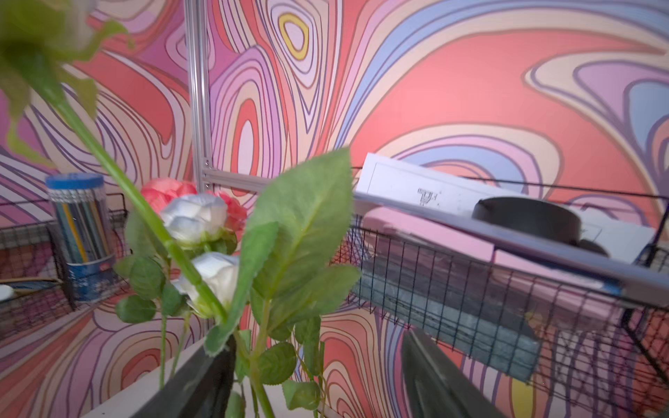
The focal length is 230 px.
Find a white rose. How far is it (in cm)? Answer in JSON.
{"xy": [193, 215], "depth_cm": 26.1}
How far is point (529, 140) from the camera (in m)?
0.310
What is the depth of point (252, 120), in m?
0.574
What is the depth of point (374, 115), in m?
0.419
